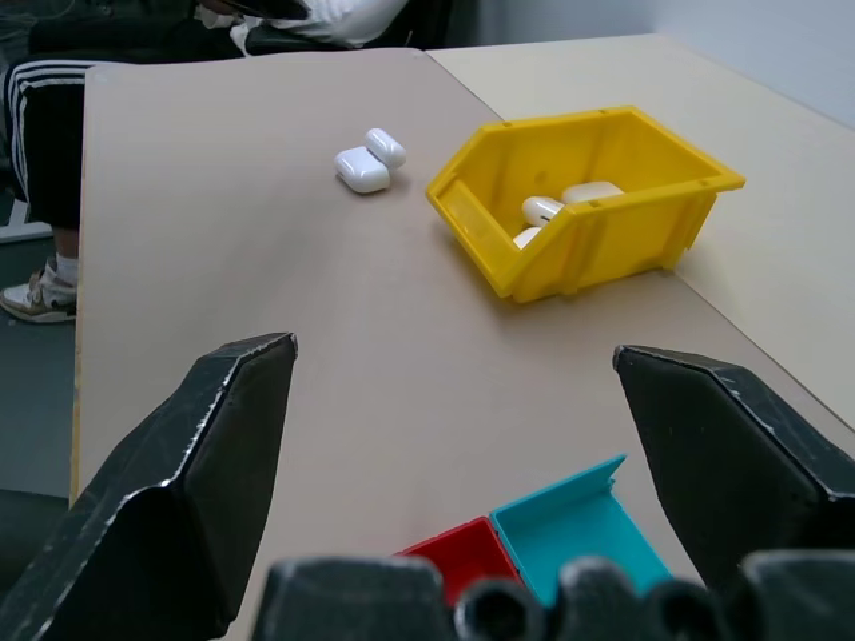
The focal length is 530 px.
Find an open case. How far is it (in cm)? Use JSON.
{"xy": [369, 160], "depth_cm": 43.1}
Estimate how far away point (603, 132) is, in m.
0.396
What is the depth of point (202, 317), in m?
0.327
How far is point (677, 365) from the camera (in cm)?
8.2
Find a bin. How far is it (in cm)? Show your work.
Location: (588, 242)
Edges: (448, 224), (735, 172)
Size in pixels = √((735 − 448)² + (224 − 172)²) = 292 px
Physical size ≈ 18.7 cm
Distance from the camera = focal length × physical size / size in pixels = 530 × 18.7 / 292 = 33.9 cm
